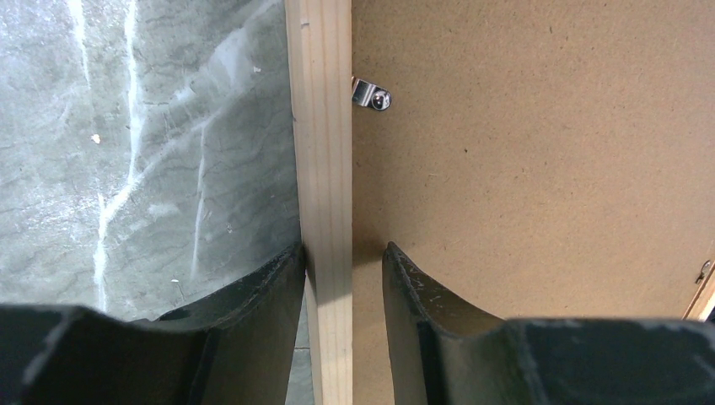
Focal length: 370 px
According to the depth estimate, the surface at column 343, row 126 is 0.121m from the camera.
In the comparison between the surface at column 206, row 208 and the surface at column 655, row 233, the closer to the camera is the surface at column 206, row 208.
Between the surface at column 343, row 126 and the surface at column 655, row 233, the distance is 0.233m.
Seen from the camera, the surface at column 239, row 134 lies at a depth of 0.123m.
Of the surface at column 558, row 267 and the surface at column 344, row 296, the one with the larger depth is the surface at column 558, row 267.
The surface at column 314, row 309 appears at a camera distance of 0.152m.
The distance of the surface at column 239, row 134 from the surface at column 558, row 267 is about 0.196m.
